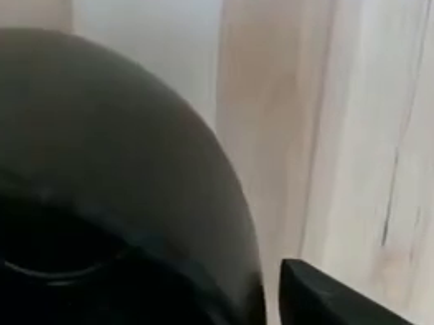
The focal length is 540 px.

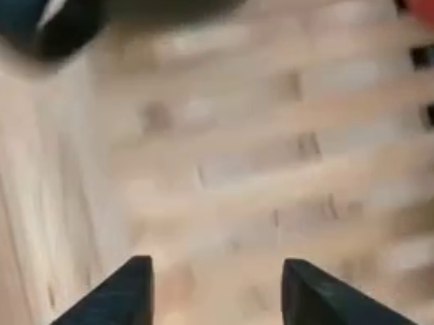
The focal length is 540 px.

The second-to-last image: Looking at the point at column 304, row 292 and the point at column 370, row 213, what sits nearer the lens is the point at column 304, row 292.
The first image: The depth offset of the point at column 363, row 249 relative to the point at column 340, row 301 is 13 centimetres.
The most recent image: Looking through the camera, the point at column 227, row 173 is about 40 centimetres away.
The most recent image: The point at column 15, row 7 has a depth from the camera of 14 centimetres.
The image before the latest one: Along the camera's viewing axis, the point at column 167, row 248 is 8 centimetres out.
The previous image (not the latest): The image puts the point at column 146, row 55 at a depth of 17 centimetres.
